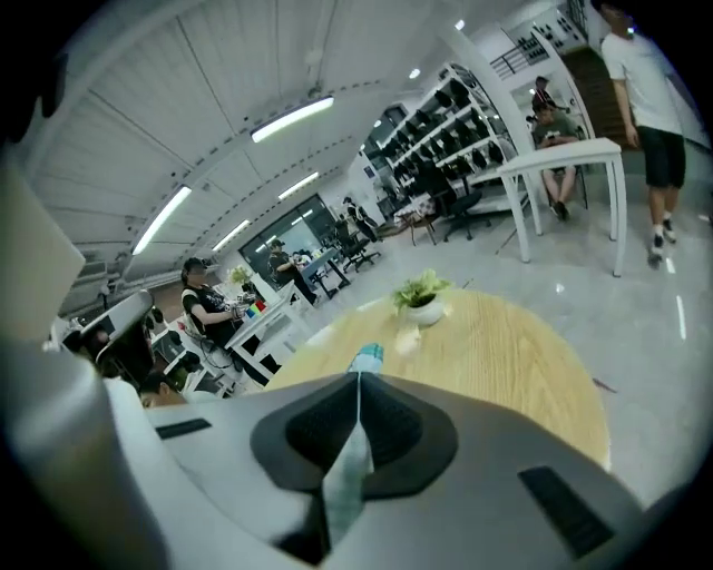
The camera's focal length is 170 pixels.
[INFO] distance from the surface at (406, 271) to the surface at (475, 163): 1.74 m
[INFO] distance from the surface at (433, 183) to the surface at (513, 281): 1.76 m
[INFO] distance from the surface at (398, 168) to the surface at (427, 146): 0.83 m
[INFO] the surface at (406, 271) rearward offset from the surface at (513, 281): 1.27 m
[INFO] the surface at (475, 163)-the surface at (398, 168) closer to camera: The surface at (475, 163)
[INFO] the surface at (433, 183) depth from viewpoint: 2.05 m
[INFO] the surface at (466, 172) z distance from camera: 1.82 m
